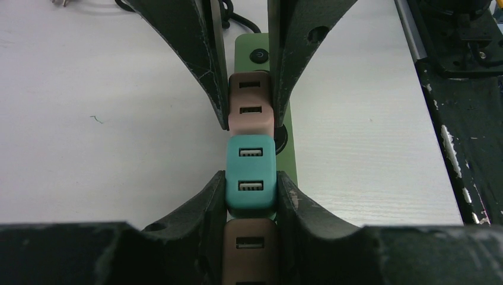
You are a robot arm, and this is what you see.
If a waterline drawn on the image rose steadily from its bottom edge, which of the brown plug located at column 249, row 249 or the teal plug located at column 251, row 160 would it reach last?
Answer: The teal plug.
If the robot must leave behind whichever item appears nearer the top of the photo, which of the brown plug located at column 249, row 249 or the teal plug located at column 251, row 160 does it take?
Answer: The brown plug.
